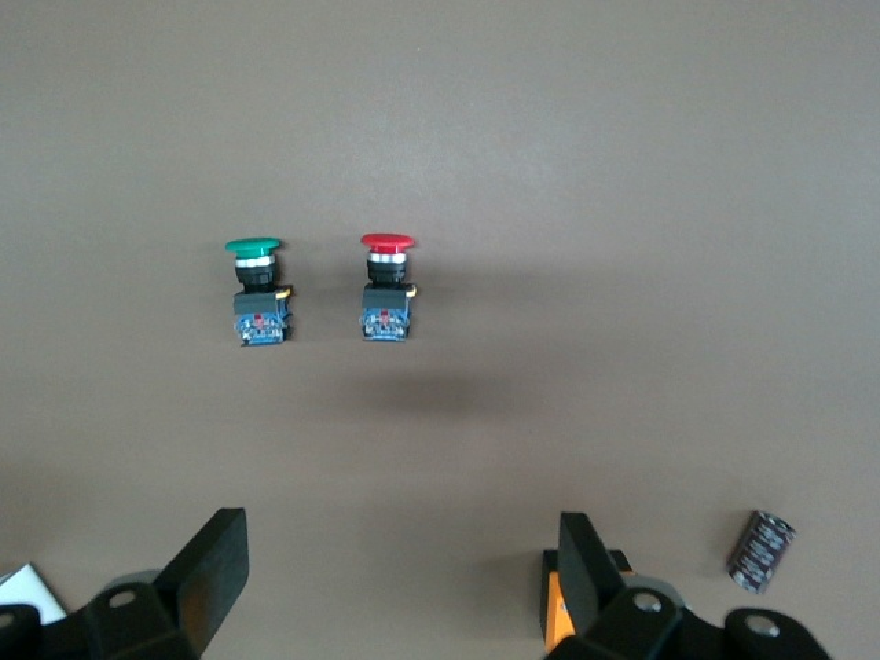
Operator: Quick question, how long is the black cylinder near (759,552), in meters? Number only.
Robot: 0.066
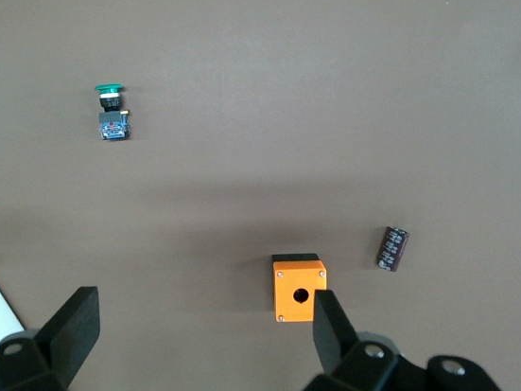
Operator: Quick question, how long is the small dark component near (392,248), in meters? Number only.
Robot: 0.064
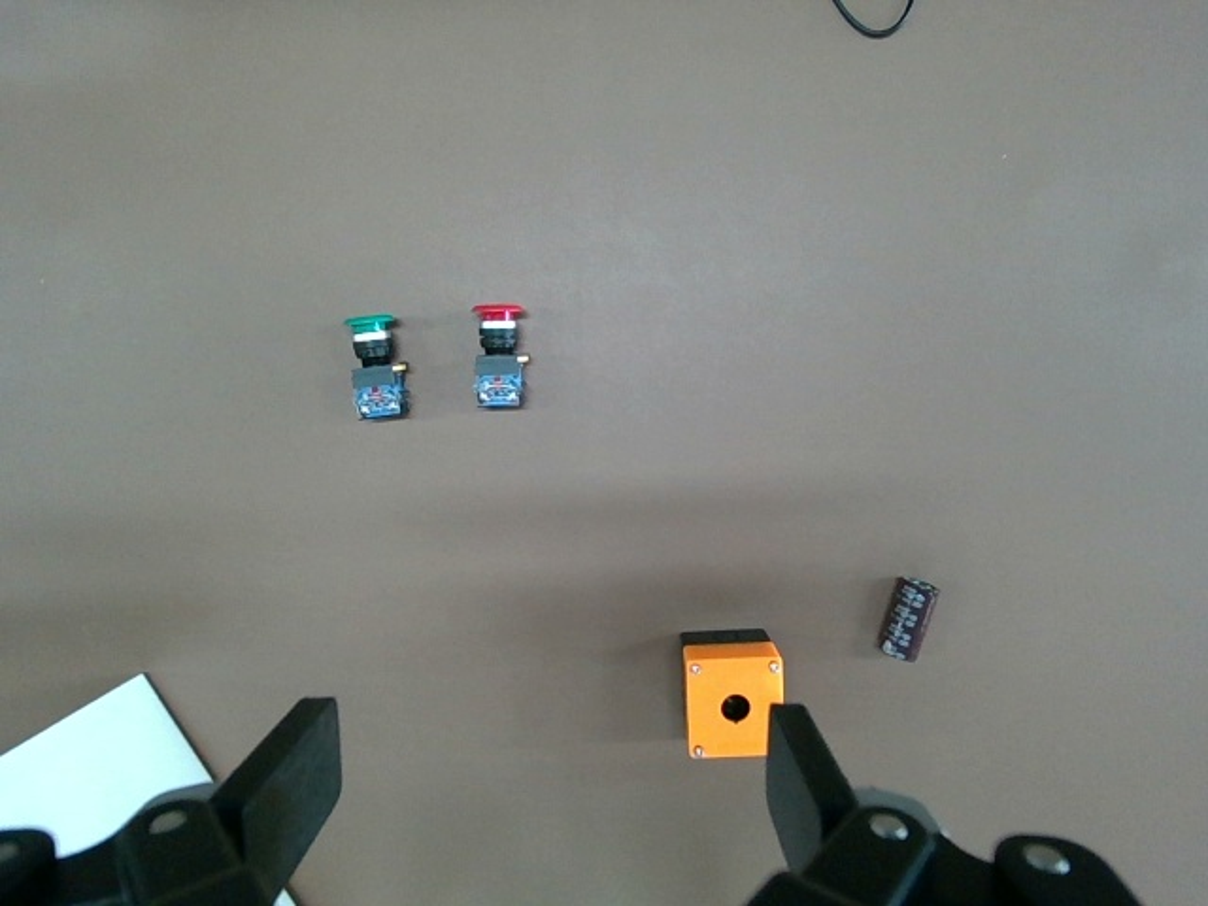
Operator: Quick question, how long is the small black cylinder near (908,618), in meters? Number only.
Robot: 0.067
